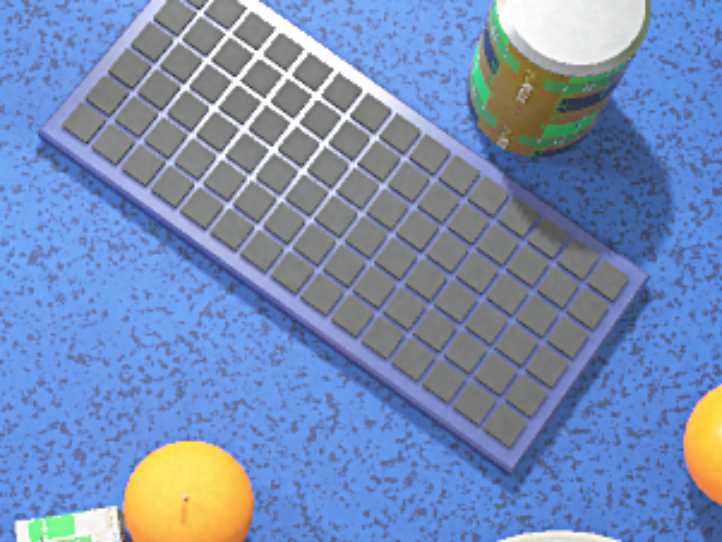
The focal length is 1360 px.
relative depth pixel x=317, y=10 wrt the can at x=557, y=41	118 mm
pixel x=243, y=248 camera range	699 mm
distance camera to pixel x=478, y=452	682 mm
